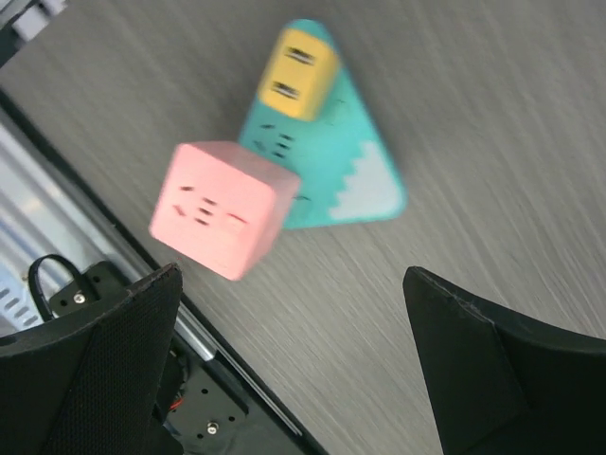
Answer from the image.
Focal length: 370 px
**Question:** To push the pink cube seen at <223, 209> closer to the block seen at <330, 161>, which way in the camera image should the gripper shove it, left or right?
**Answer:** right

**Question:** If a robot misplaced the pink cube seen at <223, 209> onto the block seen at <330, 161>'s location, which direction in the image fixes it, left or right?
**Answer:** left

